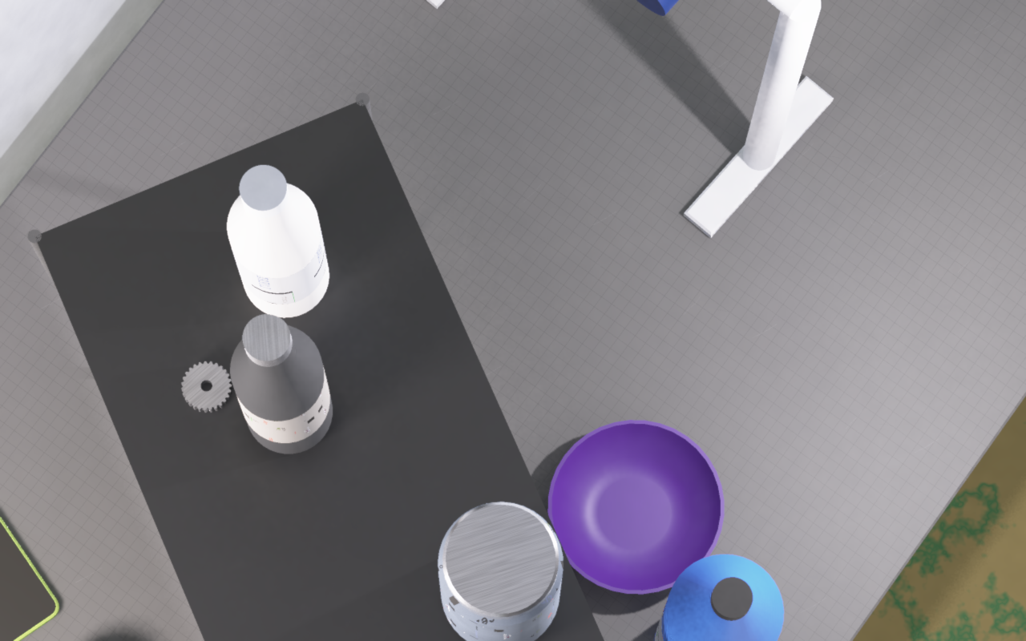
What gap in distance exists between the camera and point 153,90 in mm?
2810

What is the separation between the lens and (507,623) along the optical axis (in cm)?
211.6

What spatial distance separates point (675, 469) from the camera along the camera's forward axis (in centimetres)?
272.7

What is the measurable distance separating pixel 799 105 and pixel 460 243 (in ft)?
1.018

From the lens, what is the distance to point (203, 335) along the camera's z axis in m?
2.293

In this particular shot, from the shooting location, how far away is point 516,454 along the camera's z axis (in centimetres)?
227.5

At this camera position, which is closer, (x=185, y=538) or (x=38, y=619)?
(x=185, y=538)

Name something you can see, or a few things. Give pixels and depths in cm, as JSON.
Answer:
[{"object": "bottle", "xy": [277, 243], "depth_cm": 213.7}, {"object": "gear", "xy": [207, 376], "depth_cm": 227.7}]

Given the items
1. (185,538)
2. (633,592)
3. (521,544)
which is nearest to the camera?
(521,544)

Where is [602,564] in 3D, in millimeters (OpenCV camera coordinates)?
(73, 200, 2706)

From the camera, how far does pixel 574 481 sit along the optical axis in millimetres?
2719

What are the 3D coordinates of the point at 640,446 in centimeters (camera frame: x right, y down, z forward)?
(10.5, 10.4, 272.7)

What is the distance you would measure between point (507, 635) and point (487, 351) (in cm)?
62.3

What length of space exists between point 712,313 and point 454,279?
0.218m

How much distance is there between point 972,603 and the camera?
353.8cm

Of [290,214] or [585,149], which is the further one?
[585,149]

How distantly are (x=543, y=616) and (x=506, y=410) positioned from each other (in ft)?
1.993

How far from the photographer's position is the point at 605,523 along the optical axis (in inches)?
107.23
